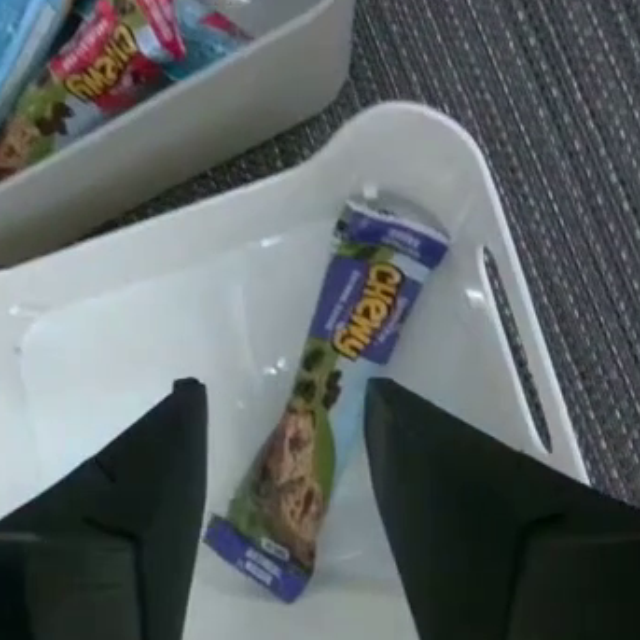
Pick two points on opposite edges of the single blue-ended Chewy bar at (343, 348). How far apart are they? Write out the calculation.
Physical span: about 13.2 cm
Edges: (249, 575), (399, 215)
Span in pixels = sqrt((399 - 249)^2 + (575 - 215)^2) = 390 px
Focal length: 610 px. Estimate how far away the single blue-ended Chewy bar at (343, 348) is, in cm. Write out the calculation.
Distance = focal length * physical span / span in pixels = 610 * 13.2 / 390 = 20.6 cm
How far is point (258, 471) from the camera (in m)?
0.207
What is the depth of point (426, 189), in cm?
17.7
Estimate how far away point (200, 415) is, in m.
0.092
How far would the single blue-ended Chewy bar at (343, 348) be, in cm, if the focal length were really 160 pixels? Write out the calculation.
Distance = focal length * physical span / span in pixels = 160 * 13.2 / 390 = 5.4 cm
